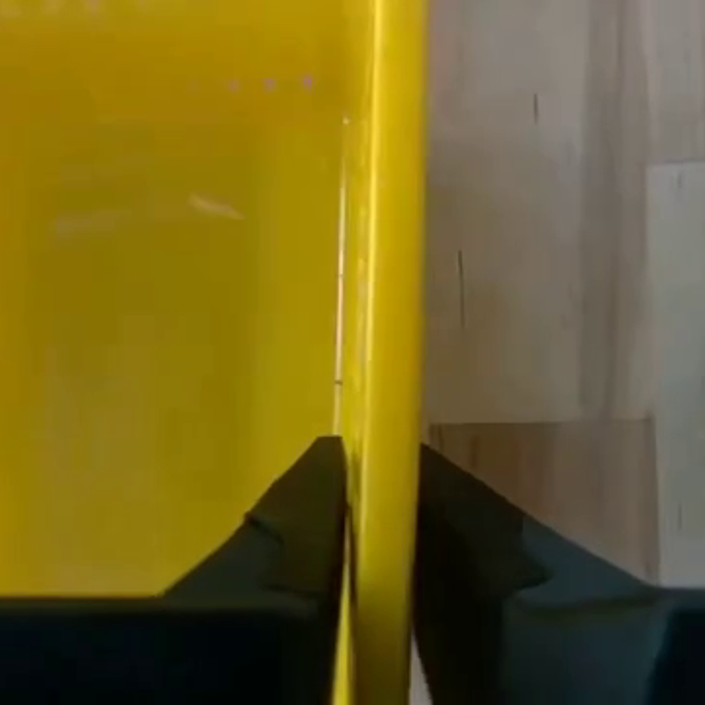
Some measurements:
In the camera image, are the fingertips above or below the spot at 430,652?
Above

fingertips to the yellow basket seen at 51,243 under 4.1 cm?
No

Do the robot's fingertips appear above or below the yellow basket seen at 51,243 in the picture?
Below

